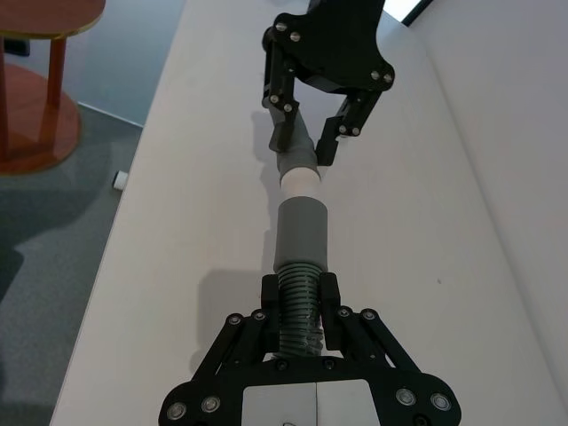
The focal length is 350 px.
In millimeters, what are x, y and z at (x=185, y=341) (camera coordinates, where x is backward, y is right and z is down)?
(-222, -64, 82)

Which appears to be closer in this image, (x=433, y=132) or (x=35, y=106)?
(x=433, y=132)

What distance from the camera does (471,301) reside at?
36.6 cm

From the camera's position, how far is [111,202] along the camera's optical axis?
1079 millimetres

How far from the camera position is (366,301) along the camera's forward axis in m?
0.31

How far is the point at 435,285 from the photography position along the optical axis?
13.89 inches

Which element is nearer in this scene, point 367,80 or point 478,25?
point 367,80

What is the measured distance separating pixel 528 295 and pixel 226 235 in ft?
1.34

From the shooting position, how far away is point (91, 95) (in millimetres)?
1233

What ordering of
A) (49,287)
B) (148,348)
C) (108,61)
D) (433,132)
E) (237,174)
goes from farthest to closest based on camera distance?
(108,61) > (49,287) > (433,132) > (237,174) > (148,348)

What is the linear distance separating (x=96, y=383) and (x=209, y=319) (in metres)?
0.07

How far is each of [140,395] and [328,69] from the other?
0.22 m

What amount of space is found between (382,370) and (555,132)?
0.51m

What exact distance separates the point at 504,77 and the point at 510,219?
23.5 centimetres

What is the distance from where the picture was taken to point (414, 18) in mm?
799

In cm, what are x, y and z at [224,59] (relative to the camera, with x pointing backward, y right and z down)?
(-38.2, -6.8, -16.9)

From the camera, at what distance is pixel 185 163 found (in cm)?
29.5

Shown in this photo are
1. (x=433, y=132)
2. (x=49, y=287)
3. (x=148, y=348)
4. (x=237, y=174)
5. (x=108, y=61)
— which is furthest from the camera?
(x=108, y=61)

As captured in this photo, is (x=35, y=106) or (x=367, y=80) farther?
(x=35, y=106)

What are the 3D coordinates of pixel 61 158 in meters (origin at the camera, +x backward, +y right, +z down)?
(-1.026, -0.665, -0.162)

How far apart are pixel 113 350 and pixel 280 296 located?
113 mm

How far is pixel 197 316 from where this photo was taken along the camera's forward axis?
9.23 inches

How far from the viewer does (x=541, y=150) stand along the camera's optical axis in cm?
47.7
